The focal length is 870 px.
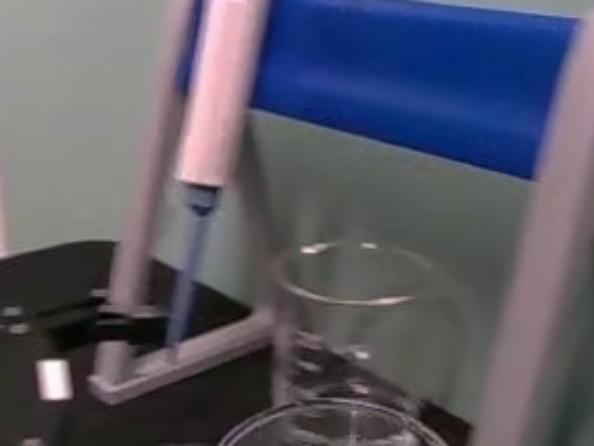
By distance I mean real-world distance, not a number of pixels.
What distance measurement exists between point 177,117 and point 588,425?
0.970 ft

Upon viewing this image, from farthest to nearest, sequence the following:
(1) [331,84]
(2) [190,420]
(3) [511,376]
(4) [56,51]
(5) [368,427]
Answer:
(4) [56,51] > (2) [190,420] > (1) [331,84] > (3) [511,376] > (5) [368,427]

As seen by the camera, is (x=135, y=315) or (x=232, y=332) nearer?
(x=135, y=315)

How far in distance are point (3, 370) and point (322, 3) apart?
0.785ft

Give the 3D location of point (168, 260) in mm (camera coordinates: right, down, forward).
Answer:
(-117, 34, 785)

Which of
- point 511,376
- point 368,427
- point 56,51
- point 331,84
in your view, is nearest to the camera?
point 368,427

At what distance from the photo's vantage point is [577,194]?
1.105 ft

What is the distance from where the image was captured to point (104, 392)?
1.840 ft

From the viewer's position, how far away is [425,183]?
544mm

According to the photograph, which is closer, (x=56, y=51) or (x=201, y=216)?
(x=201, y=216)

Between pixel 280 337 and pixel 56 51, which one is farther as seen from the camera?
pixel 56 51

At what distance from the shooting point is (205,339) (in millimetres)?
621

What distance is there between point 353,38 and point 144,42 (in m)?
0.357

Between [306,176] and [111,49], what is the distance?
0.872ft

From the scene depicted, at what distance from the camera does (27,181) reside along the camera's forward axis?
3.226 ft

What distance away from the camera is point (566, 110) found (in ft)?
1.114

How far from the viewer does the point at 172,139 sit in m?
0.516

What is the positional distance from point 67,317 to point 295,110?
16.3 centimetres

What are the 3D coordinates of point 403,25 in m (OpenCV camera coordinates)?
(0.050, -0.093, 0.408)

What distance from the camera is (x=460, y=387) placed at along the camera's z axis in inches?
21.82

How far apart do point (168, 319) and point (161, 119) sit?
0.165m

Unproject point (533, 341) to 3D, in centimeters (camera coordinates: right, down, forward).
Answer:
(9.6, 4.8, 35.0)

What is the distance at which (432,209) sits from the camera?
0.546 meters
